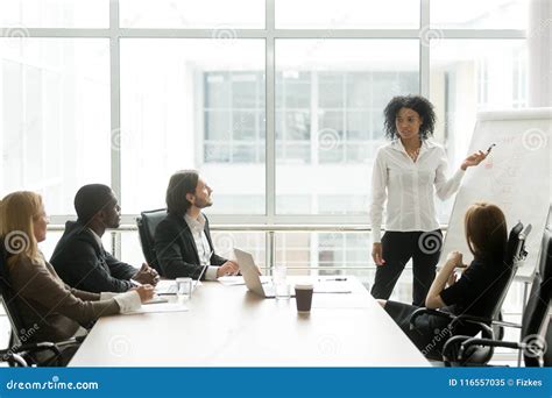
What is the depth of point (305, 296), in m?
2.799
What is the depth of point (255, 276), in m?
3.199
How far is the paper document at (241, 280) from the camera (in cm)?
355.1
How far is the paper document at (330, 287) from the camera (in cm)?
334.0
